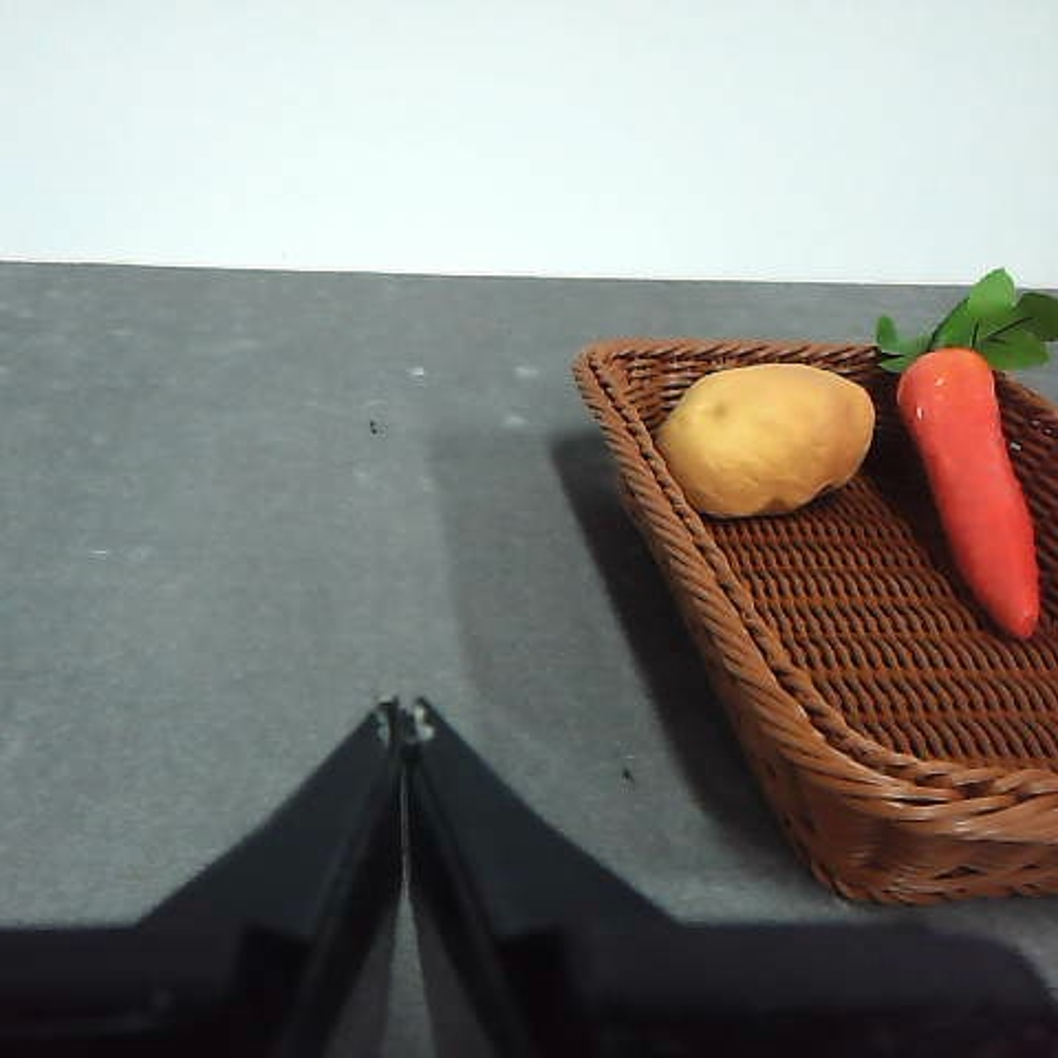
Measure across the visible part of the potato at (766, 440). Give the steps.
Actual size ≈ 6.0 cm
Opposite edges: (760, 367), (773, 512)
Size in pixels = sqrt((773 - 760)^2 + (512 - 367)^2) = 146 px
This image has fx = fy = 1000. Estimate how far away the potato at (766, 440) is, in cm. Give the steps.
Depth = focal length * actual size / size in pixels = 1000 * 6.0 / 146 = 41.1 cm
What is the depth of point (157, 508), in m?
0.43
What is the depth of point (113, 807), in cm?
28.6
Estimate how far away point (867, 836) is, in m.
0.24
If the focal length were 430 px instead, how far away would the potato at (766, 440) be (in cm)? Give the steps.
Depth = focal length * actual size / size in pixels = 430 * 6.0 / 146 = 17.7 cm
